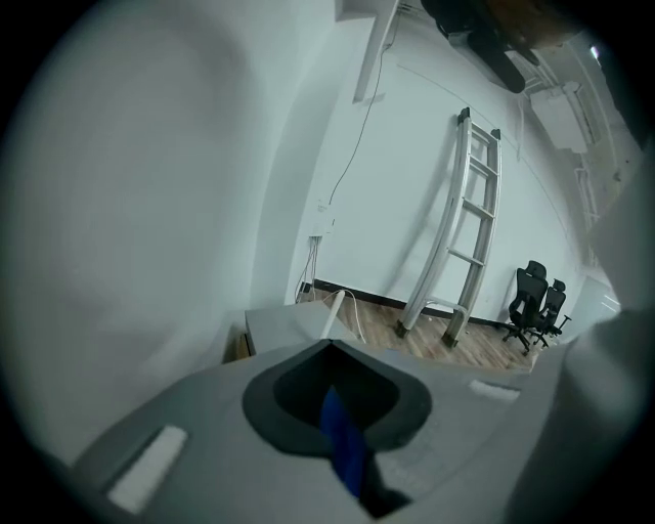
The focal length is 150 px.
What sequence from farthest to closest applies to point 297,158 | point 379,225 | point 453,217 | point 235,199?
1. point 379,225
2. point 453,217
3. point 297,158
4. point 235,199

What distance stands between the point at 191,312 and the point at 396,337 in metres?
1.12

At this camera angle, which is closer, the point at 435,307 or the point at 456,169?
the point at 456,169

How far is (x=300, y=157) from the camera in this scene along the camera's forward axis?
0.34 metres

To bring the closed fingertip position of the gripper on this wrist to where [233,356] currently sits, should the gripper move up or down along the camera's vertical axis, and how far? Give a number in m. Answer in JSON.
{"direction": "down", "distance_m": 0.257}

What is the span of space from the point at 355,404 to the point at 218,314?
36.2 centimetres

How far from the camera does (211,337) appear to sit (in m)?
0.28

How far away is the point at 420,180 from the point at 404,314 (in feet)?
3.33

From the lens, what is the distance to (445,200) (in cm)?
104.4

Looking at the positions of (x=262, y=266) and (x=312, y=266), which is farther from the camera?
(x=312, y=266)

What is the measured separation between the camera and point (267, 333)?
0.935 ft

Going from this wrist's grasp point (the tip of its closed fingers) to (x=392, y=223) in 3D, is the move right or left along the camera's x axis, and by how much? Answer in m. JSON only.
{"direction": "right", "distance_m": 0.477}

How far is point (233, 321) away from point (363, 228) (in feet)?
3.30

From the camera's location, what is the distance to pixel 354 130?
34.64 inches

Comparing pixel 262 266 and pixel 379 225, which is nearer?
pixel 262 266

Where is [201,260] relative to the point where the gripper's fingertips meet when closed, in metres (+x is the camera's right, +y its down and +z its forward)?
(-0.229, -0.056, 0.112)

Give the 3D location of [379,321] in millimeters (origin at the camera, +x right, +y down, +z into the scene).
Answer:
(375, 448, 1085)

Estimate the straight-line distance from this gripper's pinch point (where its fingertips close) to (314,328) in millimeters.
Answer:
250

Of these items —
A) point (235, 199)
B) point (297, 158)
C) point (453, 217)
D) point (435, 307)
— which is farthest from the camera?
point (435, 307)

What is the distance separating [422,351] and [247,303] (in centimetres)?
108.9

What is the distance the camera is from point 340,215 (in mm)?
1089

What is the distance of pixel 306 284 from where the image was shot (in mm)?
1178

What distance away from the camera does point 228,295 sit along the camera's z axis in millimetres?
337

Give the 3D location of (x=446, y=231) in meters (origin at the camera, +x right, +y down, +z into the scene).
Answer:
(0.777, -0.202, 0.869)

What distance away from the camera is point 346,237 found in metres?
1.15

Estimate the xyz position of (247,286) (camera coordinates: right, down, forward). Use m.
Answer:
(-0.247, 0.072, 0.431)

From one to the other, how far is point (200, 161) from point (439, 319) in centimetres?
190.7
